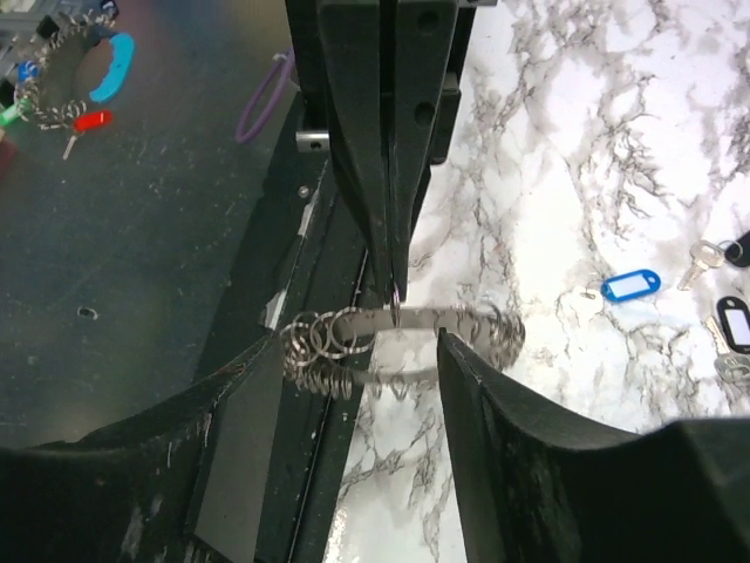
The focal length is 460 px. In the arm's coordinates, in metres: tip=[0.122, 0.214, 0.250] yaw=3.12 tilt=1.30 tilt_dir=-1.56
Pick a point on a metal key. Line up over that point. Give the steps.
Metal key: pixel (707, 255)
Going straight down, the gripper lands at: (409, 432)
Offset right in the image ~ 0.260 m
Offset up in the image ~ 0.136 m
Image right, in the arm's axes = (cos(yaw), sin(yaw)) = (cos(3.12), sin(3.12)) = (-1.000, 0.022)
Image up, in the arm's axes = (-sin(yaw), cos(yaw)) = (-0.022, -1.000)
Move = offset right * image right + offset up * image up = 0.260 * (-1.000, 0.022) + 0.136 * (-0.022, -1.000) = (-0.263, -0.130) m
New position = tip + move = (0.122, 0.214) + (-0.263, -0.130) = (-0.141, 0.084) m
Distance to move = sqrt((-0.263)**2 + (-0.130)**2) = 0.293 m
Lined up before moving (within 0.02 m)? 0.293 >= 0.02, so no
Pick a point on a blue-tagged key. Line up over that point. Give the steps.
Blue-tagged key: pixel (636, 284)
Going straight down, the gripper lands at: (409, 432)
Offset right in the image ~ 0.196 m
Offset up in the image ~ 0.111 m
Image right, in the arm's axes = (cos(yaw), sin(yaw)) = (cos(3.12), sin(3.12)) = (-1.000, 0.022)
Image up, in the arm's axes = (-sin(yaw), cos(yaw)) = (-0.022, -1.000)
Move = offset right * image right + offset up * image up = 0.196 * (-1.000, 0.022) + 0.111 * (-0.022, -1.000) = (-0.198, -0.107) m
New position = tip + move = (0.122, 0.214) + (-0.198, -0.107) = (-0.076, 0.107) m
Distance to move = sqrt((-0.198)**2 + (-0.107)**2) = 0.225 m
Lined up before moving (within 0.02 m)? 0.225 >= 0.02, so no
